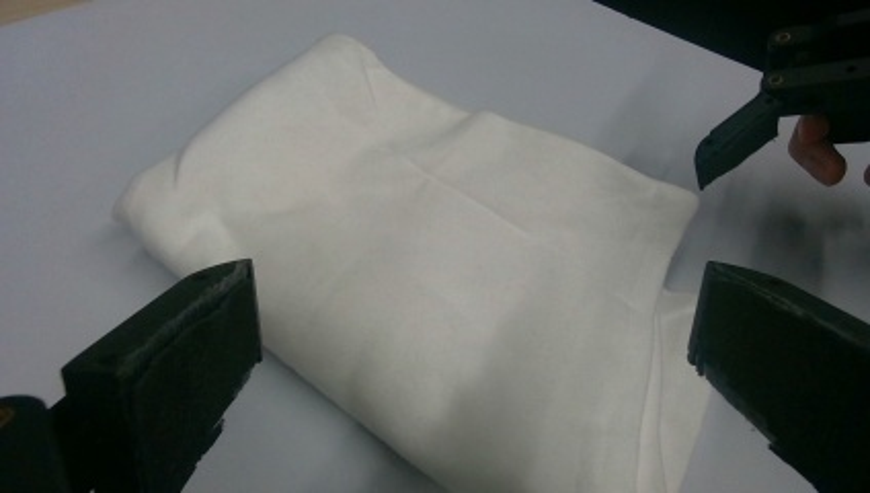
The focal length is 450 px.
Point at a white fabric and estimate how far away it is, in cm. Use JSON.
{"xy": [458, 243], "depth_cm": 16.8}
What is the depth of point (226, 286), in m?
0.077
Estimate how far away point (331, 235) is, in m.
0.159
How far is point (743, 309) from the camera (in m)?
0.076
